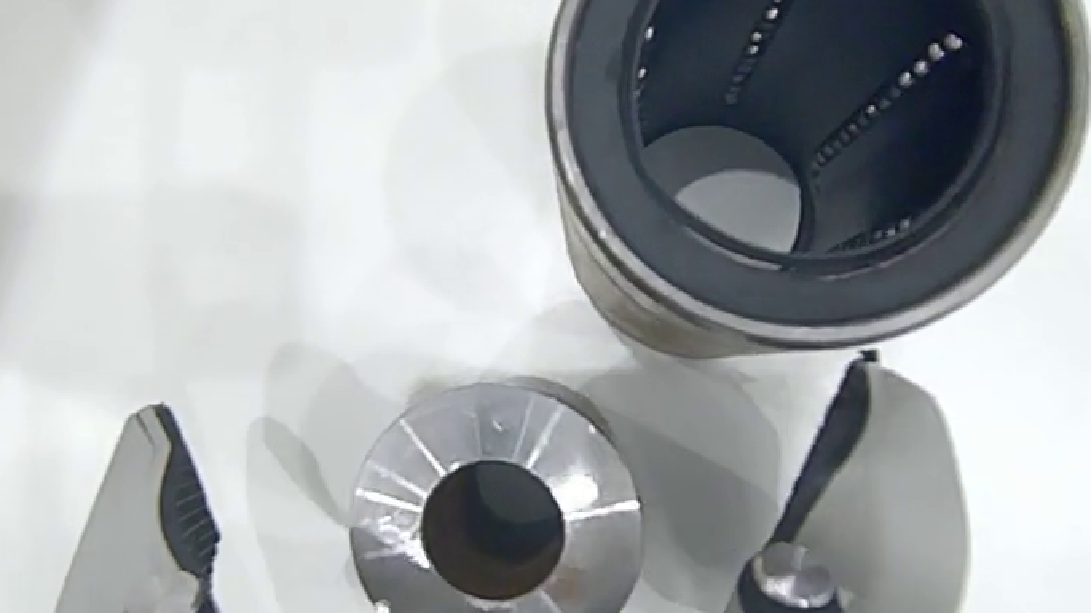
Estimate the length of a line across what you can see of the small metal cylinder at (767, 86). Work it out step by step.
Physical size ≈ 5.1 cm
Endpoints: (547, 102), (1088, 65)
Size in the image = √((1088 - 547)² + (102 - 65)²) = 542 px
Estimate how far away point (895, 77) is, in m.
0.09
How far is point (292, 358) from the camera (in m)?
0.15
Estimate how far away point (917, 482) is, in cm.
9.0
